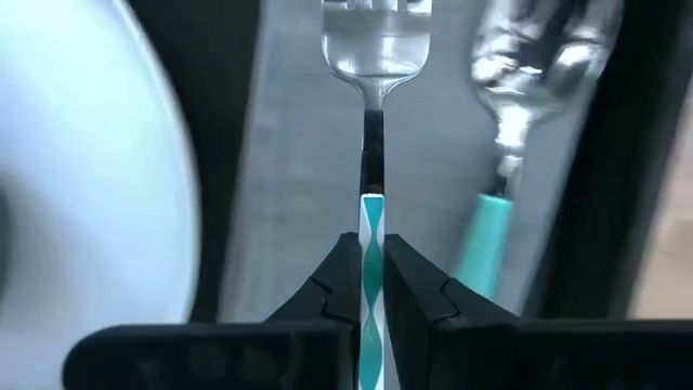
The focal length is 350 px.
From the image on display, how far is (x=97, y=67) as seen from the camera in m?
0.142

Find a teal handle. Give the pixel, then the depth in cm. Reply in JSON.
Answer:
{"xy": [487, 244], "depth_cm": 13.1}

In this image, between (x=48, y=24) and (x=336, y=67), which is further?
(x=48, y=24)

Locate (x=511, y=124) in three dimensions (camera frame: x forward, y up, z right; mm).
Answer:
(129, 26, 62)

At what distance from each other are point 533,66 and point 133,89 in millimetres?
154

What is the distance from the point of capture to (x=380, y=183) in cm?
10.2

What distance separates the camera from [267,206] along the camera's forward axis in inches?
5.78

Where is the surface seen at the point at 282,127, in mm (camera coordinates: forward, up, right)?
(139, 27, -24)

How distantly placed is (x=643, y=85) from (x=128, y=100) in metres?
0.189

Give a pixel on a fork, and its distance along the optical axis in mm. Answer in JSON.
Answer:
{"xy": [375, 54], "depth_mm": 94}

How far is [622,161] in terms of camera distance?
11.9 centimetres

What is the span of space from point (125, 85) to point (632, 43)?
7.35 inches

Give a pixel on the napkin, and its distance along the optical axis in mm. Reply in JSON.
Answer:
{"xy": [303, 163], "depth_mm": 141}

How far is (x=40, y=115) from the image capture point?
15.1cm

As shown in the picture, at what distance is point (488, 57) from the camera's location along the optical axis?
0.123 meters

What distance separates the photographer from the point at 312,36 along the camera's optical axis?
0.131 meters

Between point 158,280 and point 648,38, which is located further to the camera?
point 158,280

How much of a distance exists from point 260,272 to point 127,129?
0.271 ft

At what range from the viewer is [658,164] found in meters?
0.115

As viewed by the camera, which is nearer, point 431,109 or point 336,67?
point 336,67
